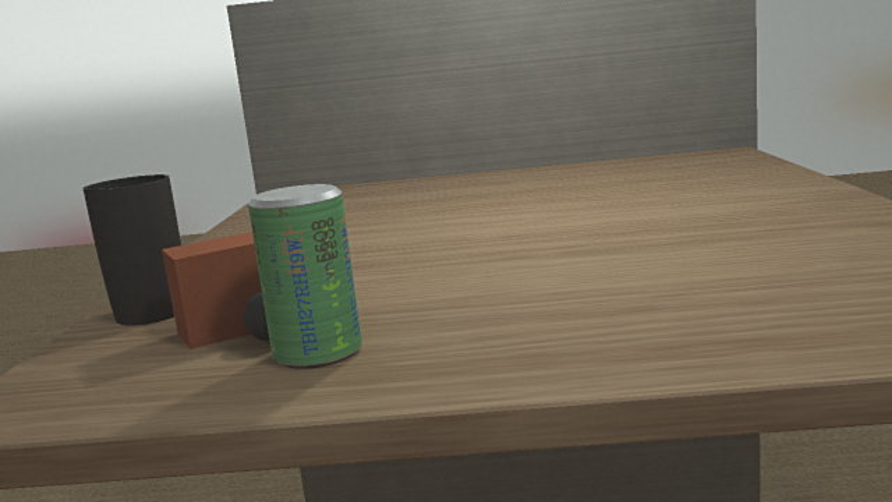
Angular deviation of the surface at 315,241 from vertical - 0°
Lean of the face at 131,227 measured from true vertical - 1°
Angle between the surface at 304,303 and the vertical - 0°
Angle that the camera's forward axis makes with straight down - 76°
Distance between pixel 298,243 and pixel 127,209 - 22.5 cm
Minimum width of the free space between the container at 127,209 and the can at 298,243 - 16.1 cm
